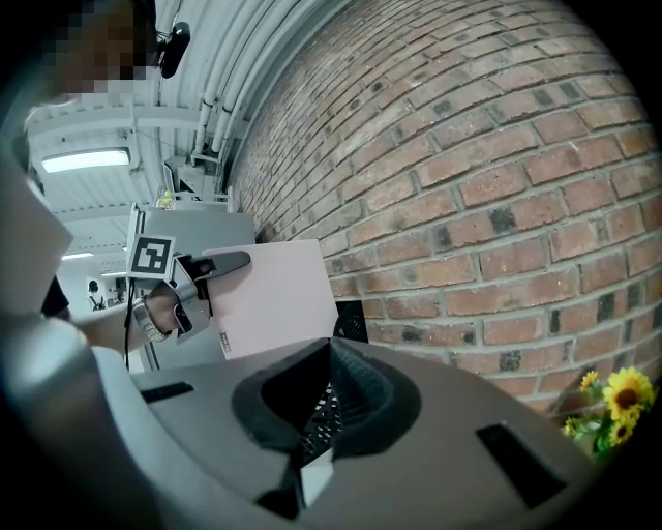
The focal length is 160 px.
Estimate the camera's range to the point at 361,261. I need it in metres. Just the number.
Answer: 0.36
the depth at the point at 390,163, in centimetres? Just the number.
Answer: 28
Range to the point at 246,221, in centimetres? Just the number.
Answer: 68
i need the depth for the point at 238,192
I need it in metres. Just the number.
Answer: 1.22
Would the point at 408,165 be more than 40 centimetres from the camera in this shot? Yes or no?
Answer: no
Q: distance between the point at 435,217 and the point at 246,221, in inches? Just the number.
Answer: 29
